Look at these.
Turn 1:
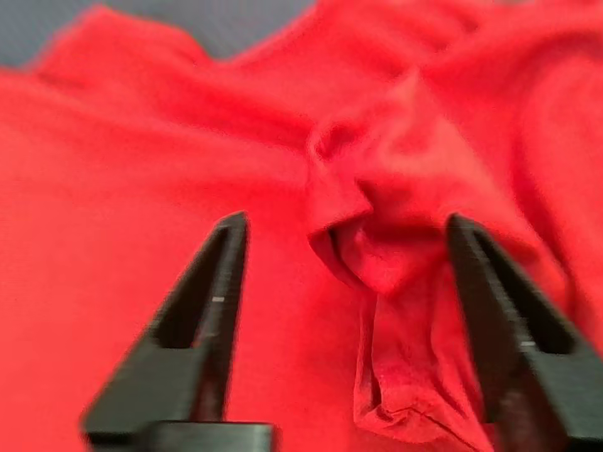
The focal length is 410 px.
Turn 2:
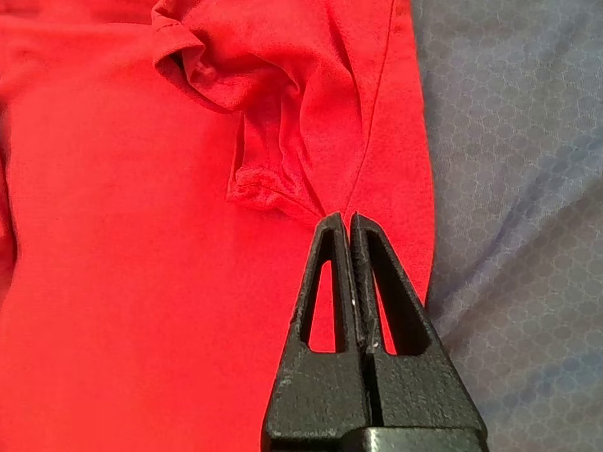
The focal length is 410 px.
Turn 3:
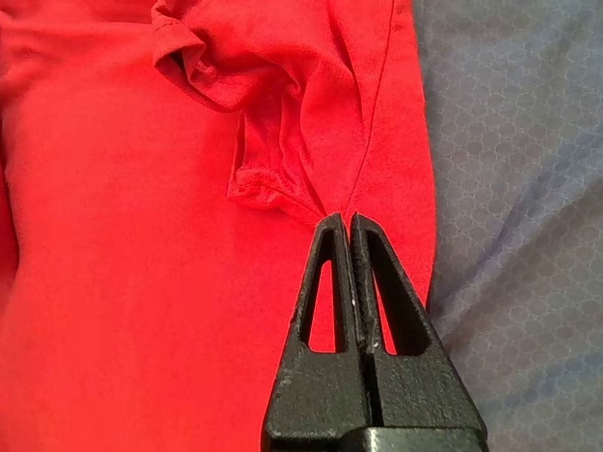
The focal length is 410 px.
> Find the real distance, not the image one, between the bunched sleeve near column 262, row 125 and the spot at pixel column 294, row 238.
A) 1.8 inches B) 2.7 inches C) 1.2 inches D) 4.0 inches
B)
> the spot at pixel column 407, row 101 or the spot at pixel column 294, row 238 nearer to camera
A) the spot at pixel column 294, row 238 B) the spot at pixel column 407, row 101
B)
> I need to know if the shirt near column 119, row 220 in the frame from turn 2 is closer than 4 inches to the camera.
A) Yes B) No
B)
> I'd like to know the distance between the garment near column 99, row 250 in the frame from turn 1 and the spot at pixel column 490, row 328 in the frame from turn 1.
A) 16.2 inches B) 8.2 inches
B)
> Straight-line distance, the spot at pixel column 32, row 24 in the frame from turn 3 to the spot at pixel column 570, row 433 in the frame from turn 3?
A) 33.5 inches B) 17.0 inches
B)
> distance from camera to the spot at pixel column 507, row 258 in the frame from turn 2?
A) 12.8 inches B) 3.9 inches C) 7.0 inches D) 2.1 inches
C)
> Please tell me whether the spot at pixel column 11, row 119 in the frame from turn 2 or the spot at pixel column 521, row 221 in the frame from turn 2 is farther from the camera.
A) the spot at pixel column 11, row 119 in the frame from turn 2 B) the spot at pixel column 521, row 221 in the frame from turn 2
A)
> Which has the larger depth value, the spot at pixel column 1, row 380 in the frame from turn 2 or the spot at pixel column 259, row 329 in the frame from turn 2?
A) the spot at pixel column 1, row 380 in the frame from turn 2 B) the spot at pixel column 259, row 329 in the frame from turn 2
A)
